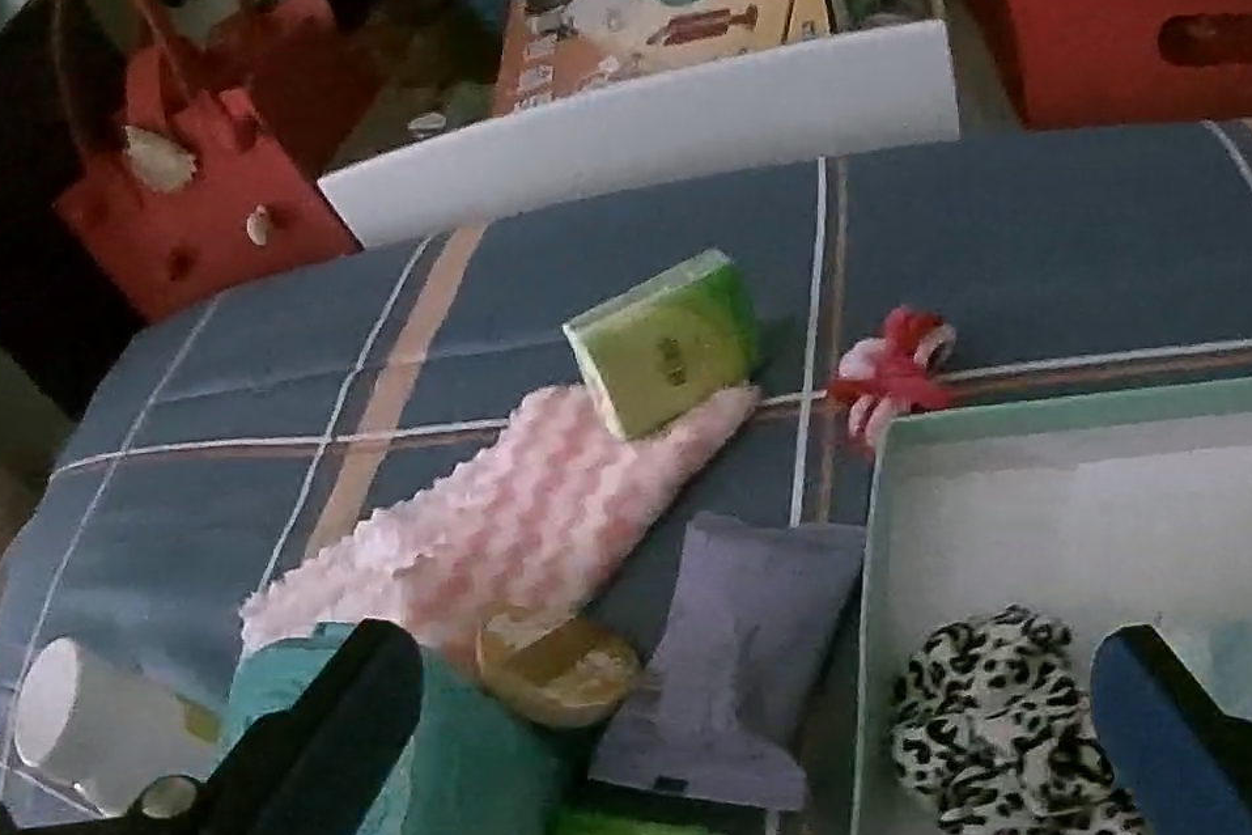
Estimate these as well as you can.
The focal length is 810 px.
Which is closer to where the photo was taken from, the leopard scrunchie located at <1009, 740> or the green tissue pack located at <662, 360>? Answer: The leopard scrunchie, I think.
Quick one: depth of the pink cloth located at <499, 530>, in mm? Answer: Depth: 278 mm.
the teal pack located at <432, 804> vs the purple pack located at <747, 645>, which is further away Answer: The purple pack lies farther out.
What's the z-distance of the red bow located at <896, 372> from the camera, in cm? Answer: The depth is 26.0 cm.
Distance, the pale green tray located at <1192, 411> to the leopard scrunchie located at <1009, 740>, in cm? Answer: The distance is about 12.2 cm.
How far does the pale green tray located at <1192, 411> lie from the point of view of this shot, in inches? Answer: It's roughly 8.7 in from the lens.
